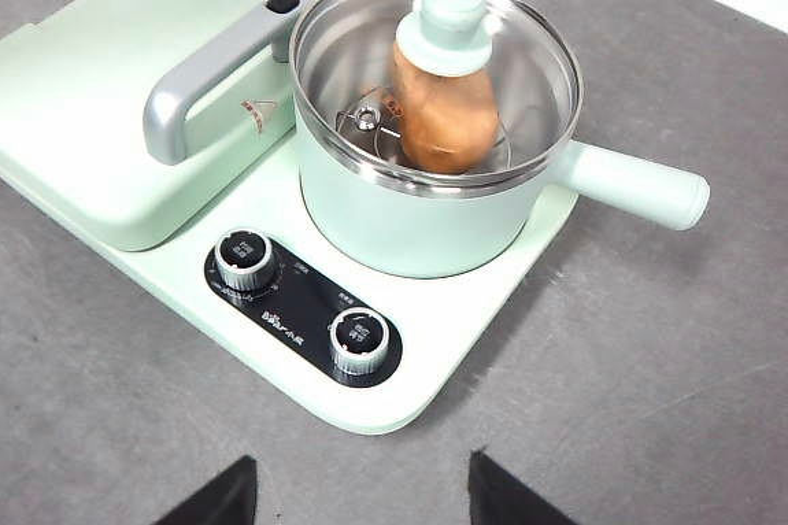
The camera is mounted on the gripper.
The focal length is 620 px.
Would cropping away the right half of this picture keep the steel handle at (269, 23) in view?
=> yes
Would a robot be mistaken if it reported that the steel handle appears right of the orange-brown potato in the camera image?
=> yes
Nudging the orange-brown potato sideways with fingers on its right side in the camera's view: away from the gripper or toward the gripper?
=> toward the gripper
